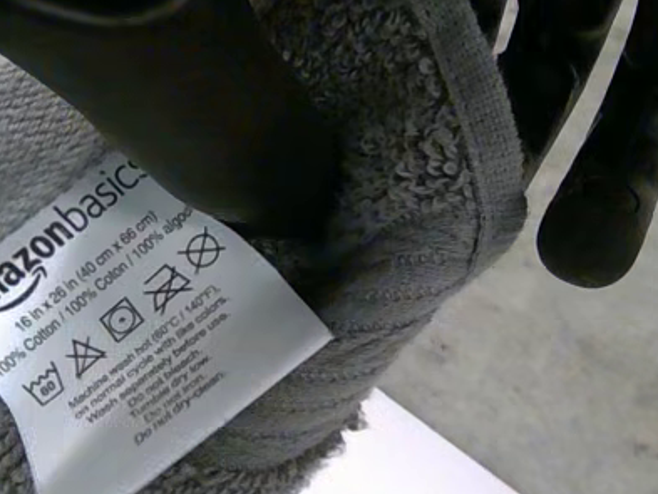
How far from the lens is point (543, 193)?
0.593 metres

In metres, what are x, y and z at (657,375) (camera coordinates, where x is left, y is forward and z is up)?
(-0.289, 0.554, -0.113)

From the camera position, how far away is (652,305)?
0.553m

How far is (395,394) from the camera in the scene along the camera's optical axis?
2.209 ft

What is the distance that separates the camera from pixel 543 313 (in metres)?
0.599

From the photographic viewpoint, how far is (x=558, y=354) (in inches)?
23.39

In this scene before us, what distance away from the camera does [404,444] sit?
612mm

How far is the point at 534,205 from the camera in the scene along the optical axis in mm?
597

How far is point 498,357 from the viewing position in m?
0.621

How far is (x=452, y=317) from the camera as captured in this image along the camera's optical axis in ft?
2.100

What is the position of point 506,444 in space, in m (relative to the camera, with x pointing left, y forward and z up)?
(-0.173, 0.622, -0.193)

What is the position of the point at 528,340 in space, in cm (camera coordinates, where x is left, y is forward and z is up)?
(-18.8, 60.6, -8.8)
